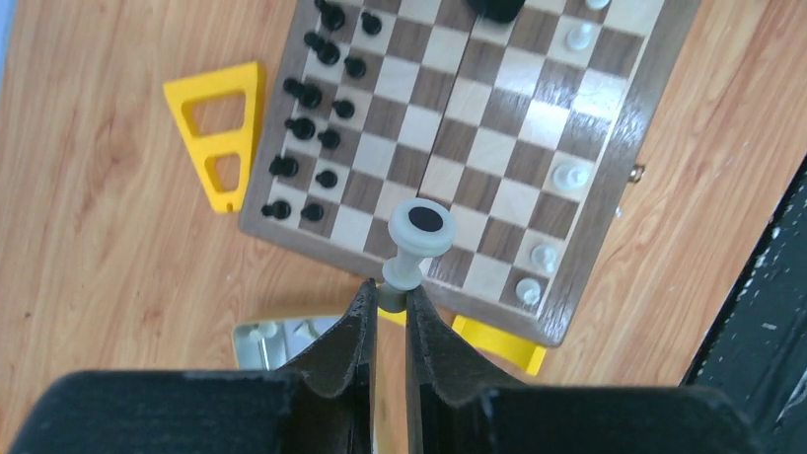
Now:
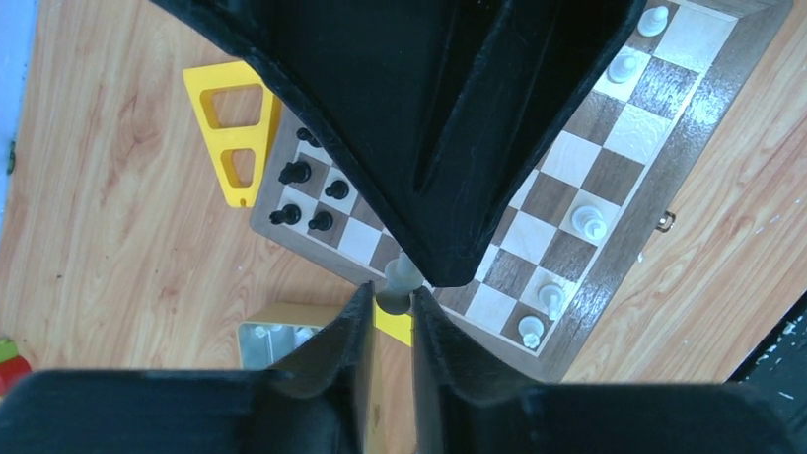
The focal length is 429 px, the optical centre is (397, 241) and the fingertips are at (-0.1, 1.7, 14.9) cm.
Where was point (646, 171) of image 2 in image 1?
[612, 128]
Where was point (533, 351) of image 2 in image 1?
[533, 314]
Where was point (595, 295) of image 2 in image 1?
[583, 251]
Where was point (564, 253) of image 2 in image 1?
[550, 212]
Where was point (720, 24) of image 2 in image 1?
out of view
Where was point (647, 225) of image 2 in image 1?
[621, 177]
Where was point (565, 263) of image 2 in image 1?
[552, 221]
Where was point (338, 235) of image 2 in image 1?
[330, 225]
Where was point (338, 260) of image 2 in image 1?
[331, 250]
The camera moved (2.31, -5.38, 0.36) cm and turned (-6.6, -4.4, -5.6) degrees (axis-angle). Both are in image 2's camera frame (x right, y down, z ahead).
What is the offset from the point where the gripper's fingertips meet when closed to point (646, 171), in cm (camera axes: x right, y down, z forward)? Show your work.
Same point in image 1: (612, 128)
Lens distortion: small
Without the rotation = (612, 128) rotated by (6.6, 4.4, 5.6) degrees = (677, 92)
Parallax in y = 92 - 171 = -79 px
Pixels from centre = 92 - 241 = -149 px
Depth = (focal length * move down - pixels from centre * move ahead) / parallax = (429 * (-5.38) - (-149) * 0.36) / (-79) = (-2308.02 - (-53.64)) / (-79) = -2254.38 / (-79) = 28.5 cm
Right of the camera ≈ 16.7 cm
Down from the camera ≈ -4.7 cm
Offset = (right, down, depth) - fingertips = (16.7, -4.7, 28.5) - (-0.1, 1.7, 14.9) = (16.8, -6.4, 13.6) cm
If I closed now, would that point be between the fingertips? no
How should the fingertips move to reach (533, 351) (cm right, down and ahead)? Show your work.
Same point in image 1: (533, 314)
Lens distortion: small
Without the rotation = (533, 314) rotated by (6.6, 4.4, 5.6) degrees = (562, 280)
Parallax in y = 280 - 351 = -71 px
Pixels from centre = 280 - 241 = 39 px
Depth = (focal length * move down - pixels from centre * move ahead) / parallax = (429 * (-5.38) - 39 * 0.36) / (-71) = (-2308.02 - 14.04) / (-71) = -2322.06 / (-71) = 32.7 cm
Right of the camera = (x - centre x) * depth / focal length = (533 - 397) * 32.7 / 429 = 10.4 cm
Down from the camera = (y - centre y) * depth / focal length = (351 - 241) * 32.7 / 429 = 8.4 cm
Offset = (right, down, depth) - fingertips = (10.4, 8.4, 32.7) - (-0.1, 1.7, 14.9) = (10.5, 6.7, 17.8) cm
If I closed now, would that point be between the fingertips? no
